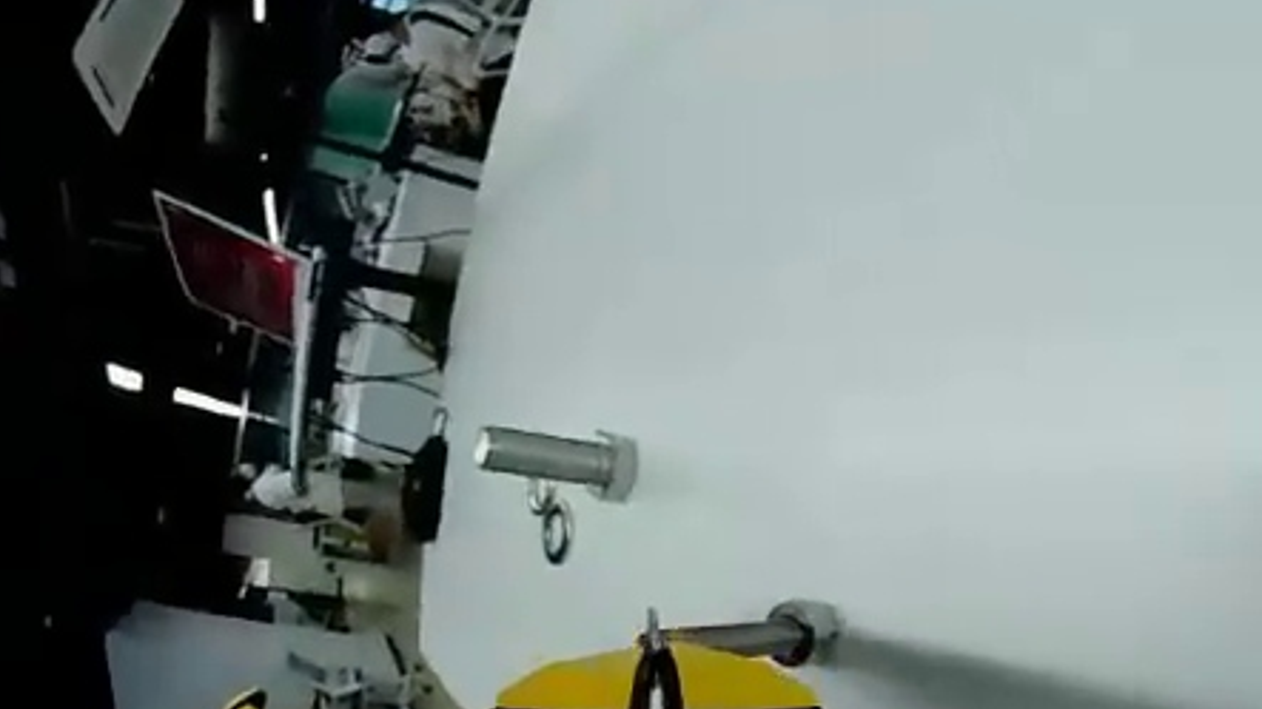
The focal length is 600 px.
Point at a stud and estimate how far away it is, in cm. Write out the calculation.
Location: (554, 459)
Endpoints: (479, 437), (635, 474)
Size in pixels = √((635 − 479)² + (474 − 437)²) = 160 px
Real size ≈ 7.1 cm
Distance = focal length × real size / size in pixels = 600 × 7.1 / 160 = 26.6 cm
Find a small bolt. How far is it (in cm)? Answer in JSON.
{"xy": [753, 636], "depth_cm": 14.8}
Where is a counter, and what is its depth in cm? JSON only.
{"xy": [1044, 217], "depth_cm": 12.2}
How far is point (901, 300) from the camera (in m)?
0.161
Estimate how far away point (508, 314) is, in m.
0.488
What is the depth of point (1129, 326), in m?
0.099
